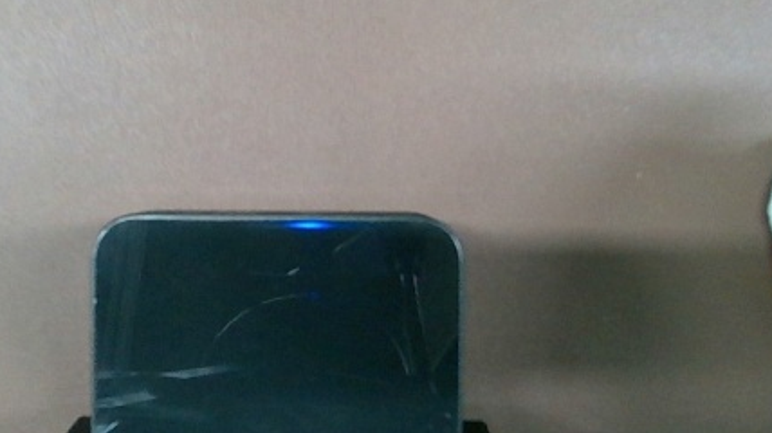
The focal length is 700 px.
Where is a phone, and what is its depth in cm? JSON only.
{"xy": [278, 406], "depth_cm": 13.2}
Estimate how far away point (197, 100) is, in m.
0.162
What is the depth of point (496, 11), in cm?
16.6
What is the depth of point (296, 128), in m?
0.164
